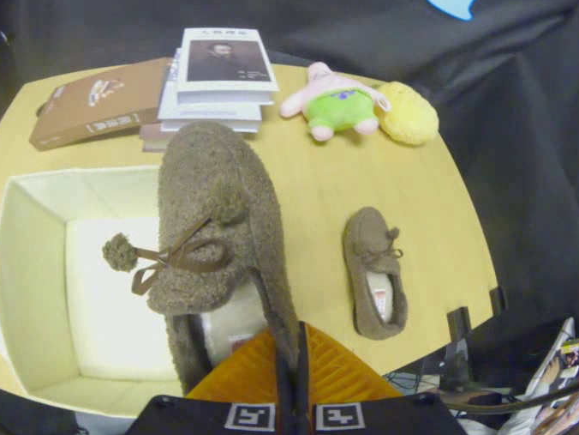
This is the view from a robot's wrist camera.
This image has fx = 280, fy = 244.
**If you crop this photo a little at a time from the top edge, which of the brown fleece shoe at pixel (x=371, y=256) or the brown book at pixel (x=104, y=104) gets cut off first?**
the brown book

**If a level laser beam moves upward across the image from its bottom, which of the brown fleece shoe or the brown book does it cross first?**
the brown fleece shoe

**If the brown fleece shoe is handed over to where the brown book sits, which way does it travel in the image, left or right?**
left

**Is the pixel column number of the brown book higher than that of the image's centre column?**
no

